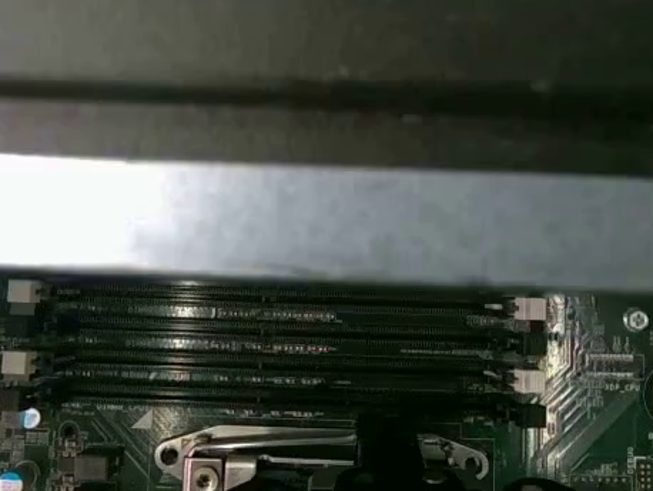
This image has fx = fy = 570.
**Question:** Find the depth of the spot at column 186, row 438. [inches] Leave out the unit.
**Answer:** 7.0

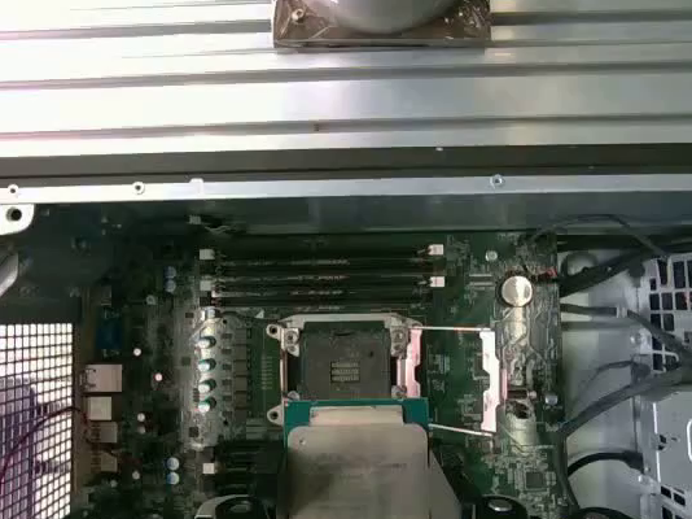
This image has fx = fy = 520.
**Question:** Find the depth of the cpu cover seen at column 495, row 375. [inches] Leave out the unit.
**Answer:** 11.5

